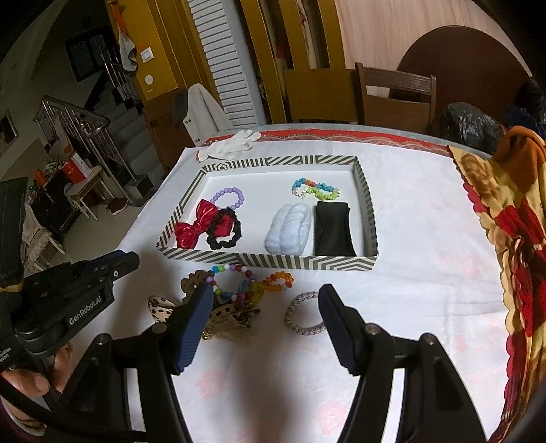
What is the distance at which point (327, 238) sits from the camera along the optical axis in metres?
0.26

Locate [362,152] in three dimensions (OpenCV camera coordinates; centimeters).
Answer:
(22.9, -18.8, 42.3)

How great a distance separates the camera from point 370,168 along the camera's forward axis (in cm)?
38.1

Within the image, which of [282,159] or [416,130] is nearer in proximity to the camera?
[282,159]

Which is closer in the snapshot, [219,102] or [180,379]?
[180,379]

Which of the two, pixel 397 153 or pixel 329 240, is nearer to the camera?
pixel 329 240

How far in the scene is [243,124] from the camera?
43.90 inches

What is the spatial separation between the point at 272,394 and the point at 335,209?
255 millimetres

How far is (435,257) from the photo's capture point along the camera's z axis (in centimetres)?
23.2

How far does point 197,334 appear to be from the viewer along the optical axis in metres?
0.09

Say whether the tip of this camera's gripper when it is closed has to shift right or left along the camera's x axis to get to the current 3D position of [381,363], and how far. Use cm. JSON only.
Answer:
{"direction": "right", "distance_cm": 4.0}

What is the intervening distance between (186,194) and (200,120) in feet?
2.53

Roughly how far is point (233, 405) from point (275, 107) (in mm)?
1194

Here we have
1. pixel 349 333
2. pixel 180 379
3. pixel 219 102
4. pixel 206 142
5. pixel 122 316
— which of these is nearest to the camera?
pixel 349 333

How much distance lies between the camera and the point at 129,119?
2.36 metres

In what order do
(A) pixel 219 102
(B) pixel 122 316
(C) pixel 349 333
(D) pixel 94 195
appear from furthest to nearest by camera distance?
1. (D) pixel 94 195
2. (A) pixel 219 102
3. (B) pixel 122 316
4. (C) pixel 349 333

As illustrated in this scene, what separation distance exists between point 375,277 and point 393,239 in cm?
7.4

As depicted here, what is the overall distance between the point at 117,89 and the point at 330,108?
357.9cm

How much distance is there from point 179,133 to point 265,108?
549 millimetres

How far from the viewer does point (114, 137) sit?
202.0cm

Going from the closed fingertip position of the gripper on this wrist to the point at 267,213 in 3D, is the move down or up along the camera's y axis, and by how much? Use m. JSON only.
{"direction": "up", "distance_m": 0.070}

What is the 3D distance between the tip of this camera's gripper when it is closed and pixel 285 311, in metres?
0.13

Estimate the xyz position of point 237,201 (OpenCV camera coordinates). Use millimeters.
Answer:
(-48, -58, 383)

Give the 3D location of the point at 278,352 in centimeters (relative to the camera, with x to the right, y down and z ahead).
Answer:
(1.7, 13.8, 21.2)

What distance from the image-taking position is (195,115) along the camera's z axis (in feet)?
3.03

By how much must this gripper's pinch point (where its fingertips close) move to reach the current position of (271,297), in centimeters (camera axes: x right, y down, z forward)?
(0.8, 4.6, 13.0)

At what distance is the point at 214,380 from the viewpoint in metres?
0.20
